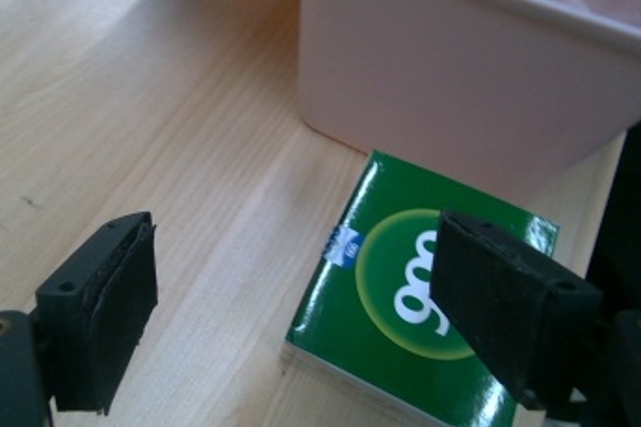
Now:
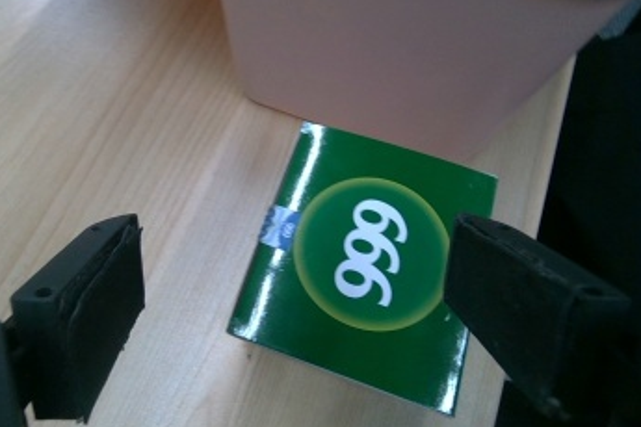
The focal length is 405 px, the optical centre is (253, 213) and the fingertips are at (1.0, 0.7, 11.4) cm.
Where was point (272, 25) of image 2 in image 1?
[345, 58]
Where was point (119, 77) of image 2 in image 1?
[184, 89]
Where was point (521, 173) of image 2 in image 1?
[569, 227]
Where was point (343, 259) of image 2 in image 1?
[404, 285]
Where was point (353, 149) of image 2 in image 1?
[418, 181]
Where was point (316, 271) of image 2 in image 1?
[377, 294]
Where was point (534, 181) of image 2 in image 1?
[582, 236]
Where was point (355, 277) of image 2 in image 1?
[414, 303]
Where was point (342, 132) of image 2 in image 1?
[408, 164]
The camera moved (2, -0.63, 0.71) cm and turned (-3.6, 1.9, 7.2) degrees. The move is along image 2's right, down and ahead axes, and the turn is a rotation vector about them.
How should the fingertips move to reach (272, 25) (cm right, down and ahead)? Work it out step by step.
In image 1: (345, 58)
Lens distortion: small
Corrected for the turn = (345, 58) rotated by (3.6, -1.9, -7.2) degrees = (311, 19)
Shift in x = 311 - 272 = 39 px
Pixels from centre = 311 - 253 = 58 px
Depth = (focal length · move right - pixels from centre · move ahead) / shift = (405 · 2 - 58 · 0.71) / 39 = (810 - 41.18) / 39 = 768.82 / 39 = 19.7 cm
Right of the camera ≈ 0.9 cm
Down from the camera ≈ -9.3 cm
Offset = (right, down, depth) - fingertips = (0.9, -9.3, 19.7) - (1.0, 0.7, 11.4) = (-0.1, -10.0, 8.3) cm
Would closing now pinch that exact spot? no
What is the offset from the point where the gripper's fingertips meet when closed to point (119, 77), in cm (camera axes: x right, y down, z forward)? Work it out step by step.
In image 1: (184, 89)
Lens distortion: small
Corrected for the turn = (184, 89) rotated by (3.6, -1.9, -7.2) degrees = (151, 71)
Shift in x = 151 - 119 = 32 px
Pixels from centre = 151 - 253 = -102 px
Depth = (focal length · move right - pixels from centre · move ahead) / shift = (405 · 2 - (-102) · 0.71) / 32 = (810 - (-72.42)) / 32 = 882.42 / 32 = 27.6 cm
Right of the camera = (x - centre x) · depth / focal length = (119 - 253) · 27.6 / 405 = -9.1 cm
Down from the camera = (y - centre y) · depth / focal length = (77 - 213) · 27.6 / 405 = -9.3 cm
Offset = (right, down, depth) - fingertips = (-9.1, -9.3, 27.6) - (1.0, 0.7, 11.4) = (-10.1, -10.0, 16.2) cm
Would closing now pinch that exact spot? no
